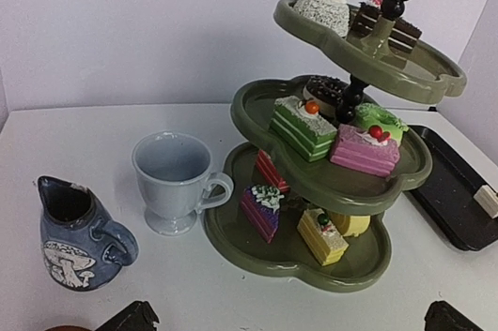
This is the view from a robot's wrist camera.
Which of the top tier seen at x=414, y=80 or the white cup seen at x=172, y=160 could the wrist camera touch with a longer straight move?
the white cup
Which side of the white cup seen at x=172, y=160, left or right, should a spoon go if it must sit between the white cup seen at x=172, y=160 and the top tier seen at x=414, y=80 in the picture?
right
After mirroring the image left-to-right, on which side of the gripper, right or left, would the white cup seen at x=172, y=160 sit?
right
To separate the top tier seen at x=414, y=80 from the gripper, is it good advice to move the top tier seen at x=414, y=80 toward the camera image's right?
yes
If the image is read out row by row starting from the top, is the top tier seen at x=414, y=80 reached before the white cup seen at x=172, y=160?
yes
